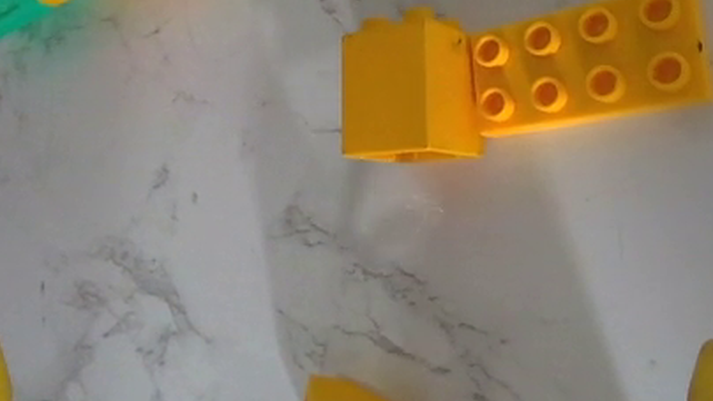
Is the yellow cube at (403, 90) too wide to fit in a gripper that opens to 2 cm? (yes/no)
Yes.
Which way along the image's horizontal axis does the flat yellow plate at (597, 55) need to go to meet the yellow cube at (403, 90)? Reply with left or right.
Left.
